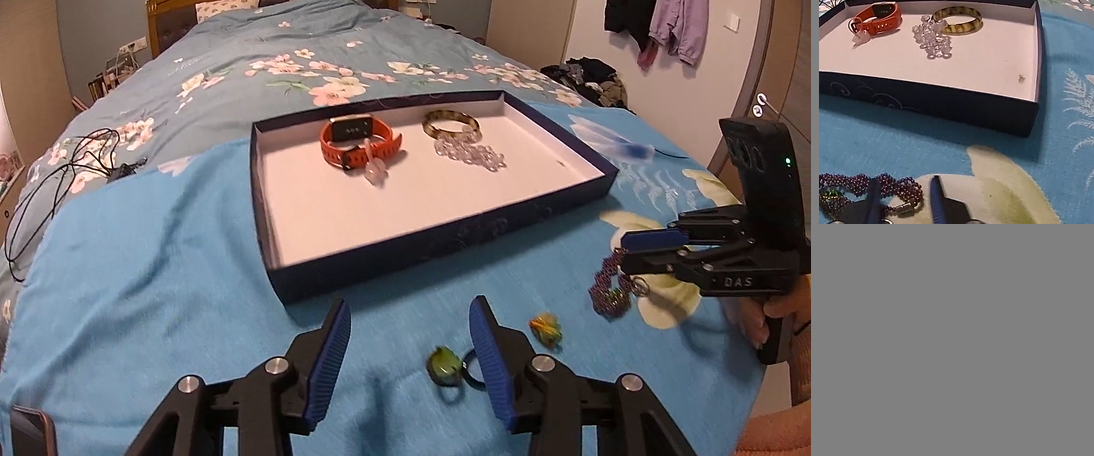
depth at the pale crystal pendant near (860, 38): 0.25m
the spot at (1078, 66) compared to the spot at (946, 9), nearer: The spot at (1078, 66)
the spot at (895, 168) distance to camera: 0.14m
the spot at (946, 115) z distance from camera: 0.16m
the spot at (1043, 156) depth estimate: 0.14m
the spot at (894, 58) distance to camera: 0.22m
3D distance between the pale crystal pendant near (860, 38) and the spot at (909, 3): 0.09m
